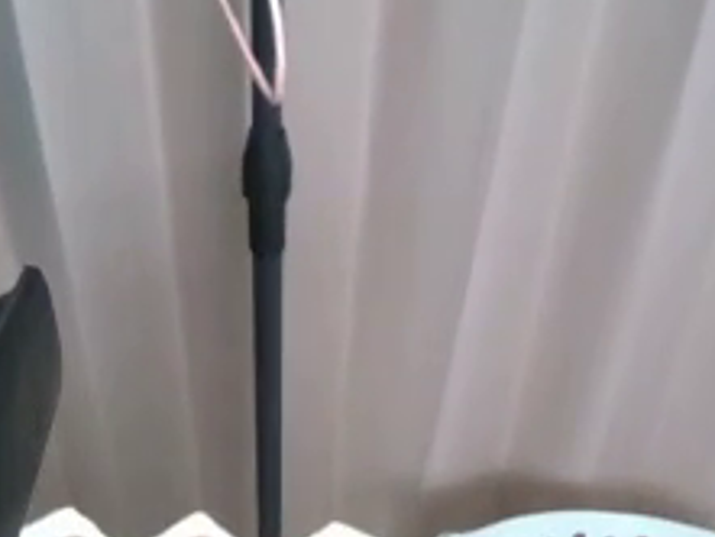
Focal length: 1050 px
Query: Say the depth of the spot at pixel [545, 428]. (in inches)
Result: 51.4
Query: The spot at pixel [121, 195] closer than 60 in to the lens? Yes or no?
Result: Yes
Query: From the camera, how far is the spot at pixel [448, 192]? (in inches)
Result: 42.4
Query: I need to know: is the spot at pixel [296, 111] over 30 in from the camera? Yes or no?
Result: Yes
